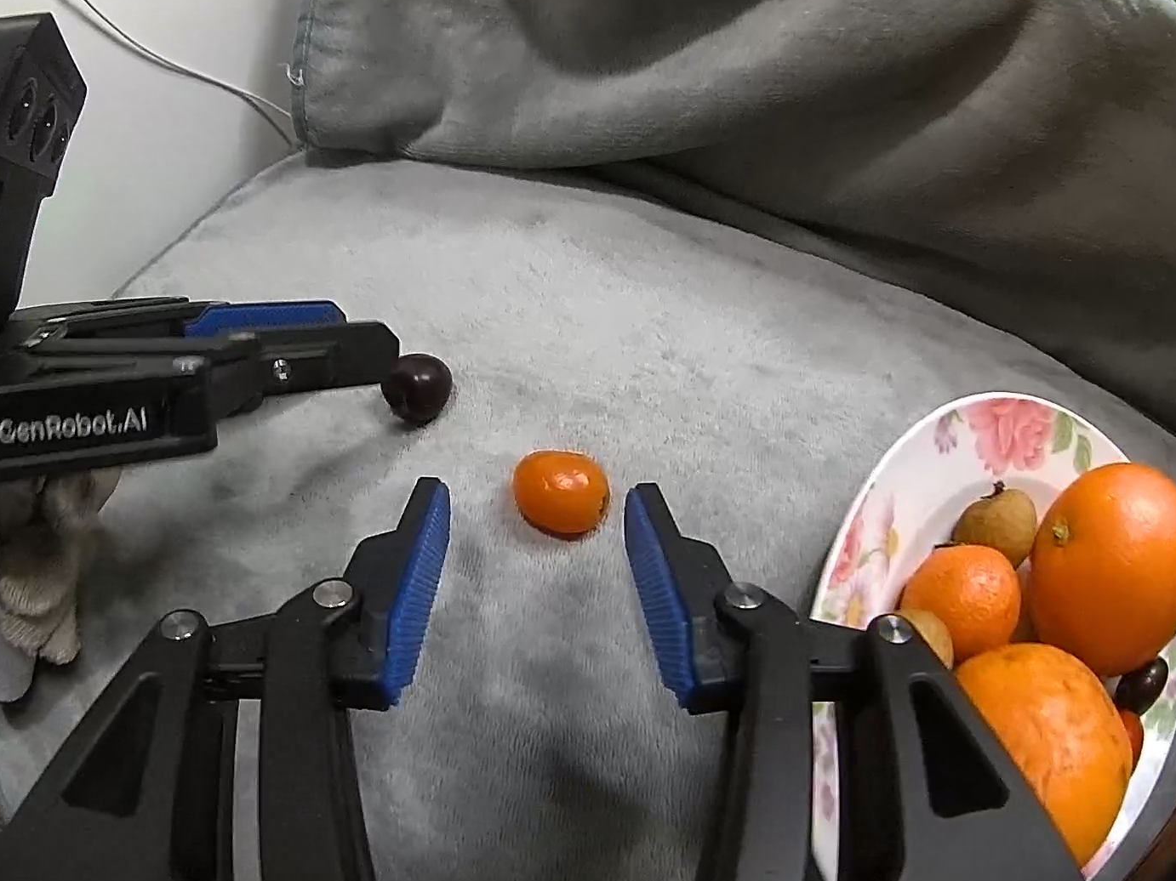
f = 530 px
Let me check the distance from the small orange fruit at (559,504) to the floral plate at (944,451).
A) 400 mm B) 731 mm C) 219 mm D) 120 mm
D
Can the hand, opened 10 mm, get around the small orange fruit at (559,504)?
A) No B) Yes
A
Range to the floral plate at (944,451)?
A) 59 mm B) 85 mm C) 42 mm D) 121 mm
D
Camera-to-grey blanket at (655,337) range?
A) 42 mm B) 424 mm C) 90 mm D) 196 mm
D
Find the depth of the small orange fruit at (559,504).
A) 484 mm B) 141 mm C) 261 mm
B
